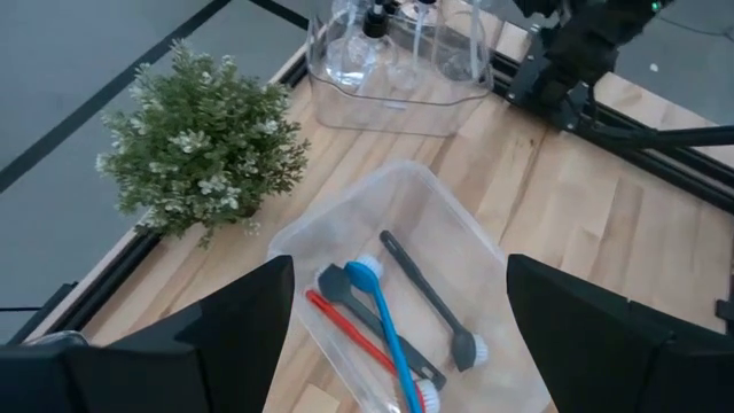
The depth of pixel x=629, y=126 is 63 centimetres.
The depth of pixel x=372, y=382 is 43 centimetres.
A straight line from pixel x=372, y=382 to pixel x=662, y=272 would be 46 centimetres long.
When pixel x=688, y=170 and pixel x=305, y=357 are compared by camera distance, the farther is pixel x=688, y=170.
